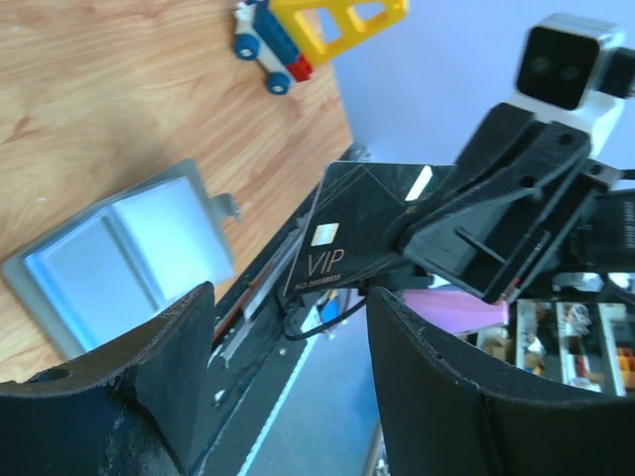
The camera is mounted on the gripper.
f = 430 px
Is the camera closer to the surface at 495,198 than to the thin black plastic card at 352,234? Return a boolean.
false
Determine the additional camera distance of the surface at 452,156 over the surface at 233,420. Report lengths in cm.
approx. 34.4 centimetres
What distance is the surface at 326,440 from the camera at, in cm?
approx. 58.7 centimetres
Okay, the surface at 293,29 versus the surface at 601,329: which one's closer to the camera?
the surface at 293,29
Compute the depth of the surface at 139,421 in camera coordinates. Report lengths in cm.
approx. 7.1 centimetres
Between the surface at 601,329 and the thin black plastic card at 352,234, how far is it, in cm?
approx. 521.7 centimetres
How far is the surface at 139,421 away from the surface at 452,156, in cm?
approx. 75.5 centimetres
